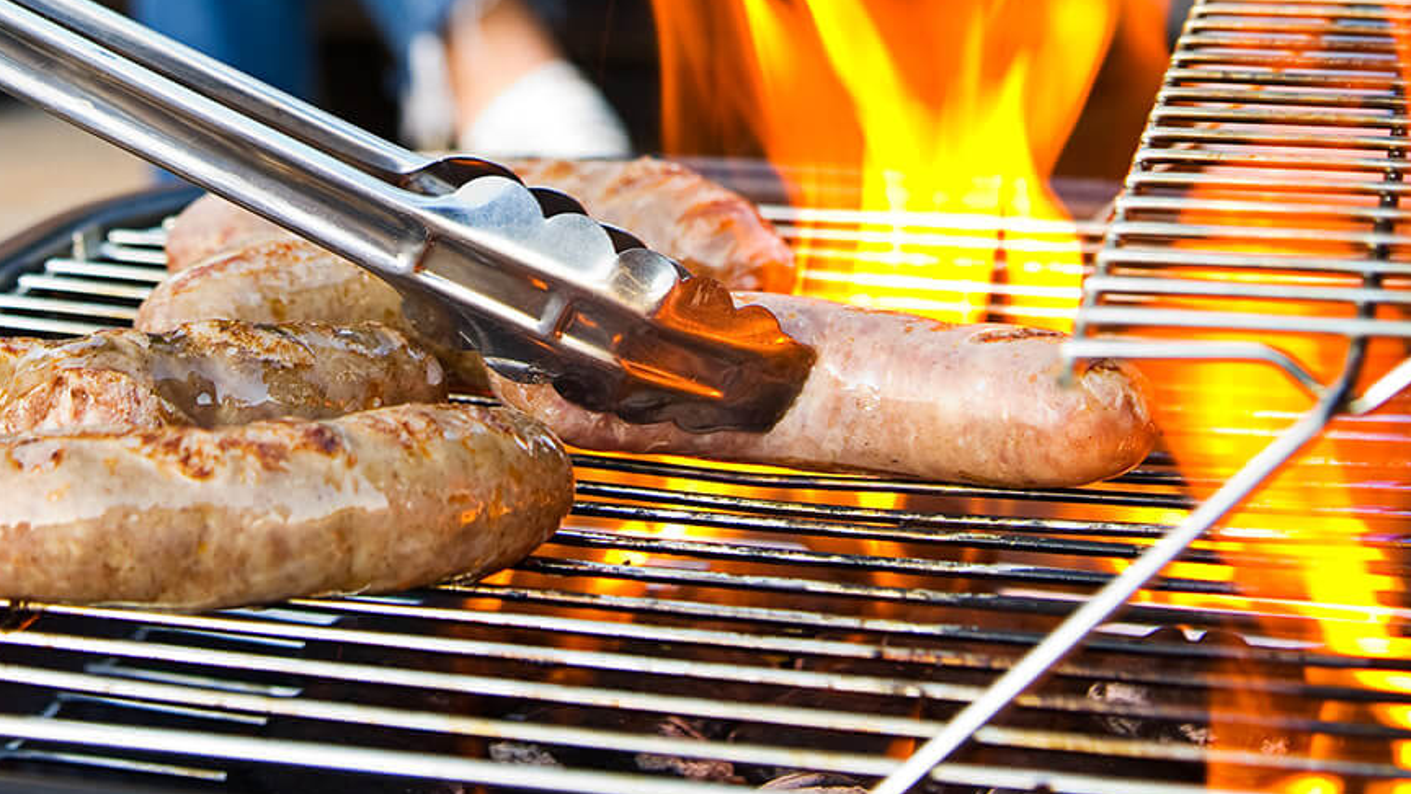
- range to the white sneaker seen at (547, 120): 8 feet
